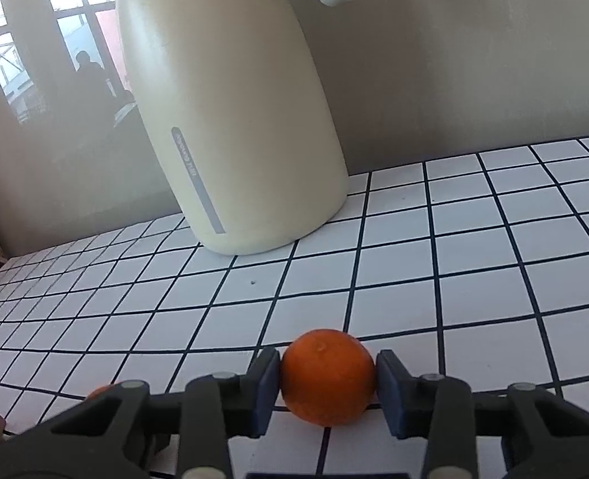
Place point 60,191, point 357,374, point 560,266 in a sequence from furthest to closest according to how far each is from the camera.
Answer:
point 60,191, point 560,266, point 357,374

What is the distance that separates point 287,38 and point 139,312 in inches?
8.41

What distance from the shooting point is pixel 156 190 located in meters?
0.460

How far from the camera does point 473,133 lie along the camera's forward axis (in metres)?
0.345

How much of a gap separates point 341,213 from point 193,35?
0.164 metres

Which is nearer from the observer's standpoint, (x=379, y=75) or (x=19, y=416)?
(x=19, y=416)

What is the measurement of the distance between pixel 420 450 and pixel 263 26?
24.4cm

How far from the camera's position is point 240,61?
238 mm

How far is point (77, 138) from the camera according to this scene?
45.0cm

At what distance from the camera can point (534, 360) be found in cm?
14.6

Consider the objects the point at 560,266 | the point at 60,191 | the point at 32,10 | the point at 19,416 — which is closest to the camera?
the point at 560,266

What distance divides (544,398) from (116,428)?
8.7cm

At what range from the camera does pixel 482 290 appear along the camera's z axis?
7.56 inches

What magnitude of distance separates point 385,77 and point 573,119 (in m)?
0.179

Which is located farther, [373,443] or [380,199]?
[380,199]

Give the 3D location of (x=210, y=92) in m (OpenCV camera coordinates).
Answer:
(-0.052, -0.090, 0.242)

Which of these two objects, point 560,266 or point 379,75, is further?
point 379,75

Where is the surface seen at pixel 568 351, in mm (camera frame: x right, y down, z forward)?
(113, 46, 142)

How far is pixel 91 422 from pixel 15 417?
22.9 centimetres

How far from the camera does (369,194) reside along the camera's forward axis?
0.321m

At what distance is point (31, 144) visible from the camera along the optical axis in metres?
0.473

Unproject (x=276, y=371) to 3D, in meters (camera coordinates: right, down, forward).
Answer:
(-0.006, 0.040, 0.125)

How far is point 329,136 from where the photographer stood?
29.1cm
